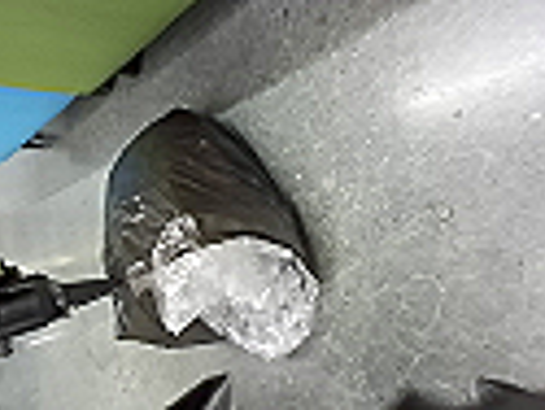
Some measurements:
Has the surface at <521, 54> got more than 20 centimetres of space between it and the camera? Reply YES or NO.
YES
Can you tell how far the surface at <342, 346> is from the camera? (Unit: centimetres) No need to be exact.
54 centimetres
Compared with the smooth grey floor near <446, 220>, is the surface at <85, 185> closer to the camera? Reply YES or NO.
NO
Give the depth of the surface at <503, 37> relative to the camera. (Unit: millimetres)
387 millimetres
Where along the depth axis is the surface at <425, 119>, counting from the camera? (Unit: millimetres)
447 millimetres
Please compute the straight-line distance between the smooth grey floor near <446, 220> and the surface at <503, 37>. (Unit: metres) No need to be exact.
0.20 metres
